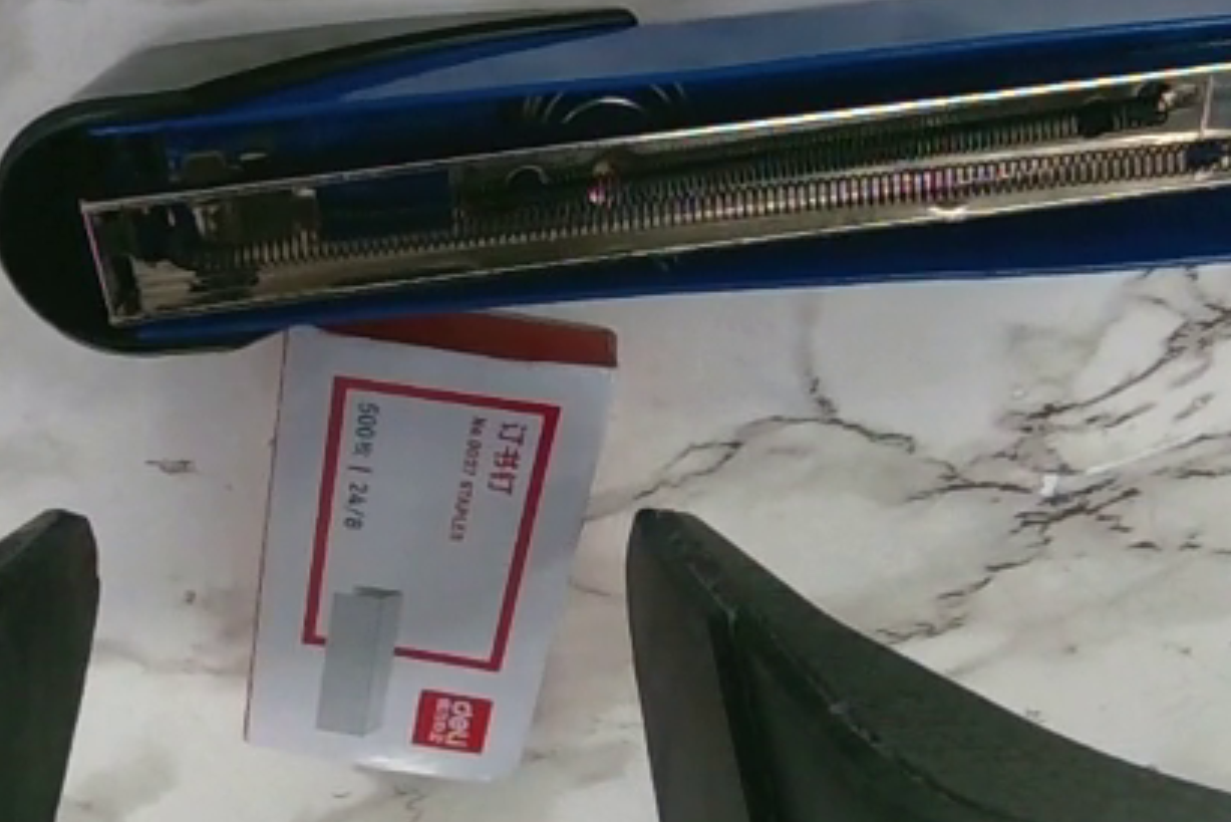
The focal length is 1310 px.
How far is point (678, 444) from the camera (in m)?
0.168
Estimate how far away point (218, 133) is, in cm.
12.4
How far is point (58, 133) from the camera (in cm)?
12.5
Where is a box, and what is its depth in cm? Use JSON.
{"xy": [440, 414], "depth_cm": 14.8}
